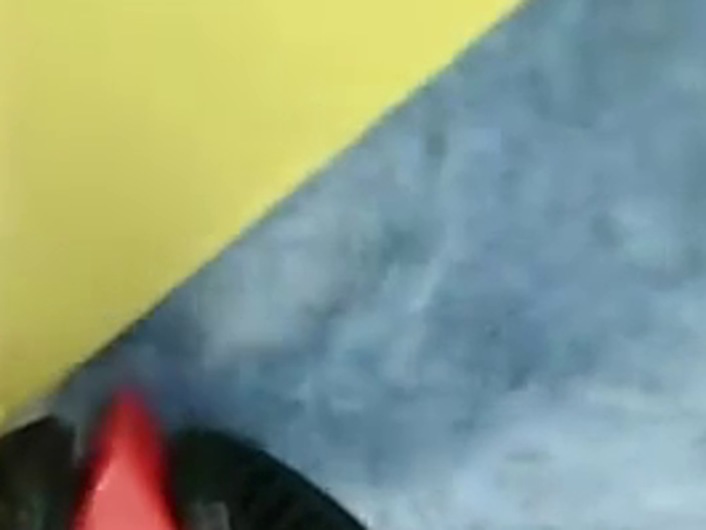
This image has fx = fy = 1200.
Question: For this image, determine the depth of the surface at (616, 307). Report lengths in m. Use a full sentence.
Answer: The range from the camera to the surface at (616, 307) is 0.101 m.

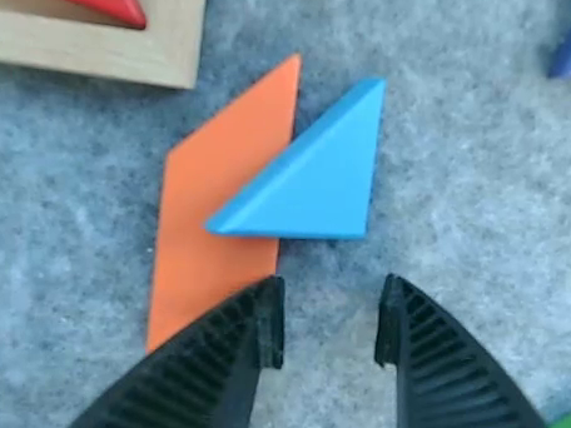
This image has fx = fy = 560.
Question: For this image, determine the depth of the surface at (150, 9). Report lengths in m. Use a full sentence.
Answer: The range from the camera to the surface at (150, 9) is 0.113 m.

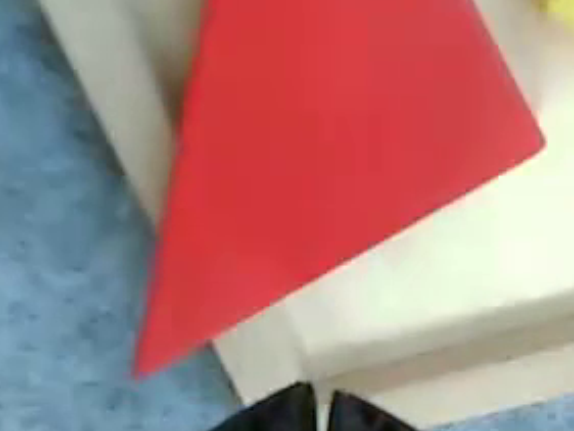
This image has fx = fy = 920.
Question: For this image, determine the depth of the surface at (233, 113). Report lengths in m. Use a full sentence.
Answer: The range from the camera to the surface at (233, 113) is 0.130 m.

